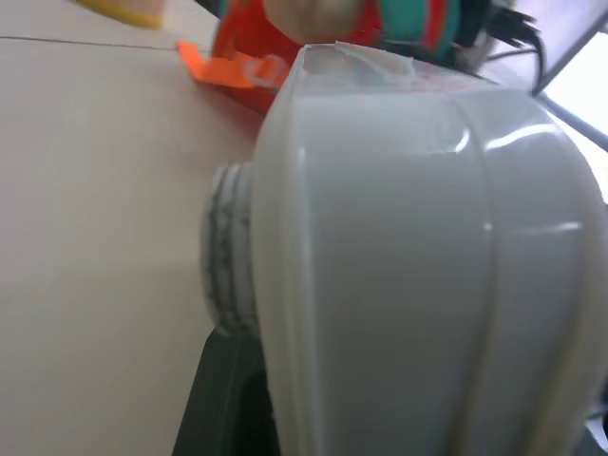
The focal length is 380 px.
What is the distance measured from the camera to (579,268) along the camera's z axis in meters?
0.056

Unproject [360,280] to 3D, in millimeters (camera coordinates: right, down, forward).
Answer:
(8, 7, 54)

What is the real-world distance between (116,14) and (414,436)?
1.277 ft

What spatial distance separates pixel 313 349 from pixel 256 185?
28 millimetres

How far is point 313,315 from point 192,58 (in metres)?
0.327

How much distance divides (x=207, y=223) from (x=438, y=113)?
4.6 cm

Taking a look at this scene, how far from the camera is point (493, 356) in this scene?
55 mm

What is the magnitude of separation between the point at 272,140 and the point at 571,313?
5.5 cm

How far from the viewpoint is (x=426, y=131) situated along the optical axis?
0.065 m

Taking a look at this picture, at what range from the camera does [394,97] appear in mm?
69

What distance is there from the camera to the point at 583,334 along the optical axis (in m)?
0.055

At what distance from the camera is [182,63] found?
316 mm

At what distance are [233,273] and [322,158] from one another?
0.023m

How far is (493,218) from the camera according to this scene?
2.26 inches

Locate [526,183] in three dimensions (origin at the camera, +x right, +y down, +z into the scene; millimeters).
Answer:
(36, -7, 60)

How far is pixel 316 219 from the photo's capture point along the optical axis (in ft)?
0.183

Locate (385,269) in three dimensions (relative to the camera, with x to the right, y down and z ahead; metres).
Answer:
(0.012, 0.006, 0.055)

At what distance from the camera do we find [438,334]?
5.4cm
